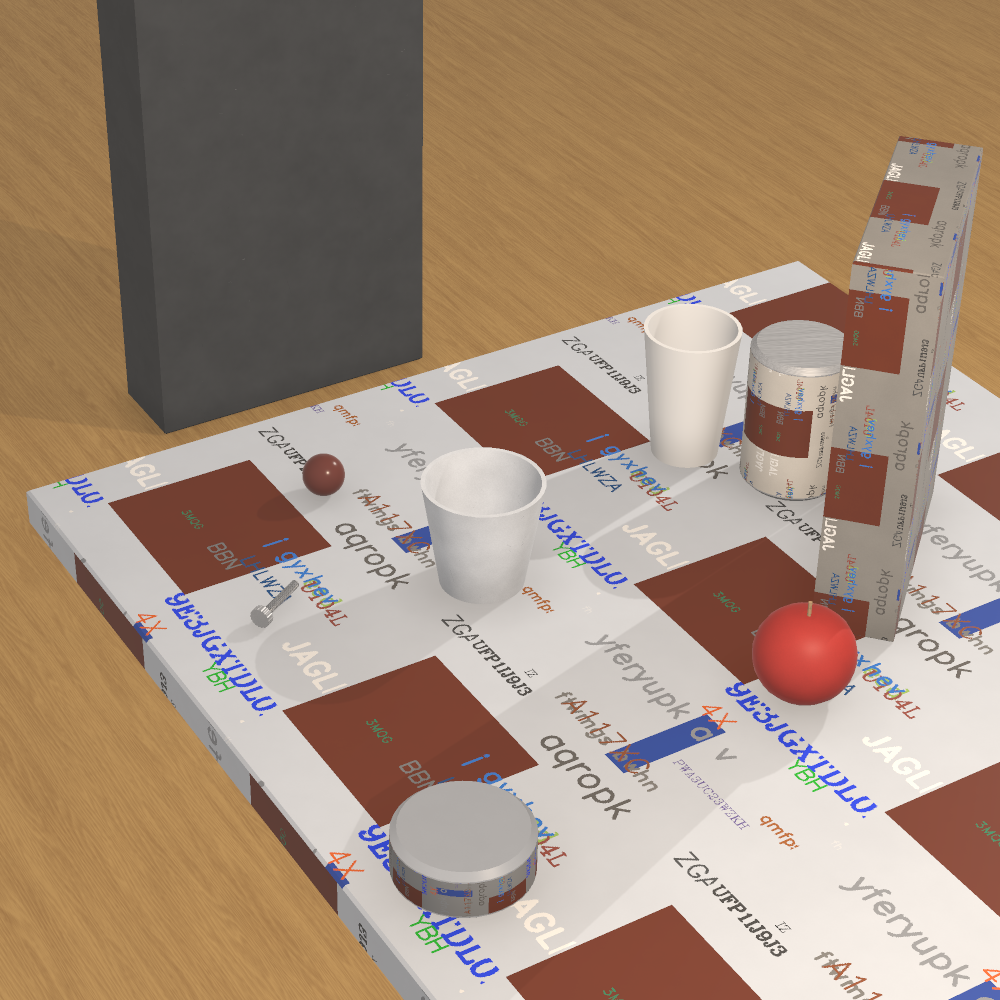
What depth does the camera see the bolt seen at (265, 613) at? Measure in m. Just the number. 1.6
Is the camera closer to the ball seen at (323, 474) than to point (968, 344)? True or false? true
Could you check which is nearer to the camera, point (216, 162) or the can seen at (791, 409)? can seen at (791, 409)
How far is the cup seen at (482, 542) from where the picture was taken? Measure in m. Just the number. 1.6
